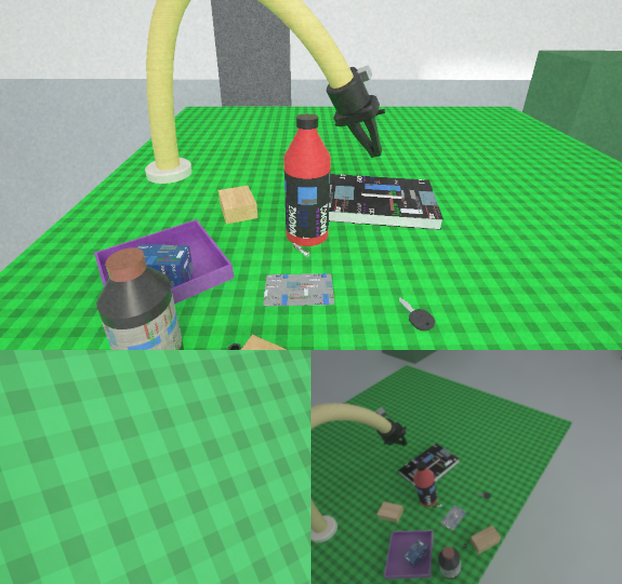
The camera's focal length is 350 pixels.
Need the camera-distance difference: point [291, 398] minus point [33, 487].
about 125 millimeters
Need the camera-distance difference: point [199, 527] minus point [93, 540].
about 37 millimeters
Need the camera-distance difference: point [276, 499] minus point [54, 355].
about 54 millimeters
